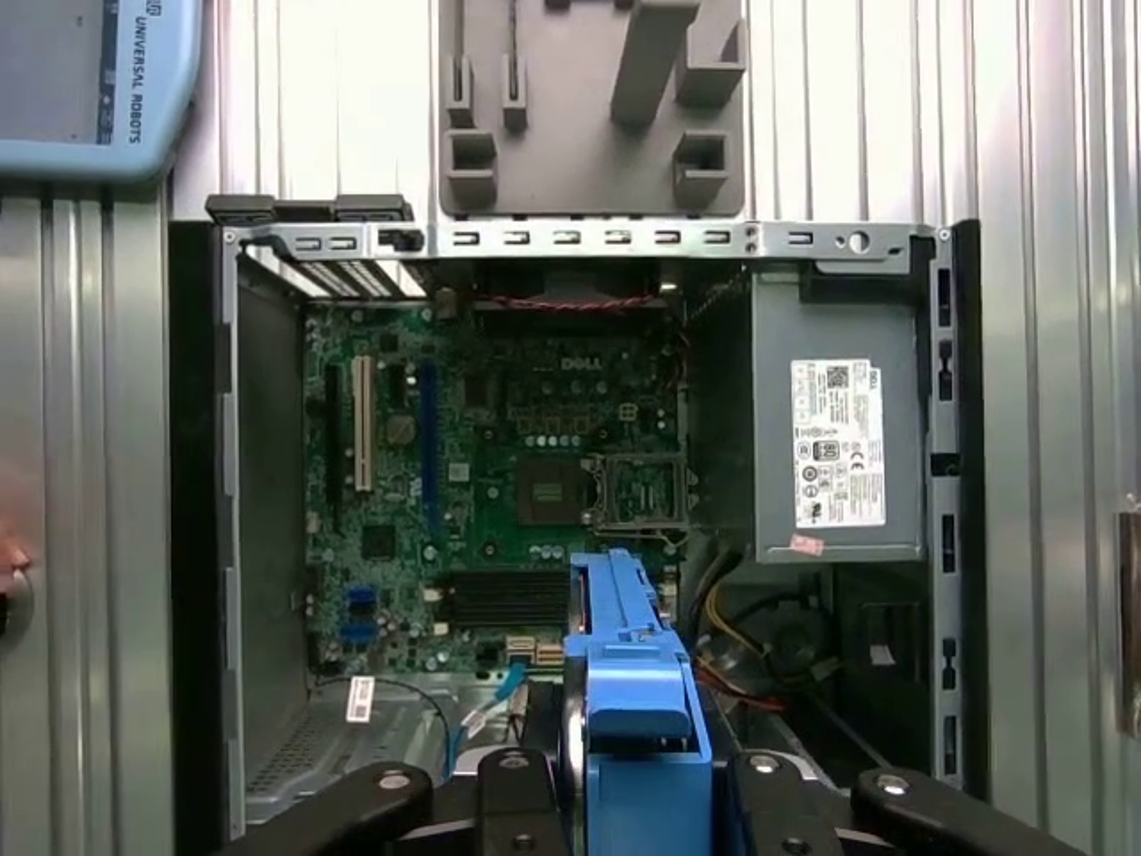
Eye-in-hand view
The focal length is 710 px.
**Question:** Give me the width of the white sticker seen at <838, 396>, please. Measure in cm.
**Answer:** About 4.2 cm

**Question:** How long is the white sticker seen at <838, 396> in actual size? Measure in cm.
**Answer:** About 7.7 cm

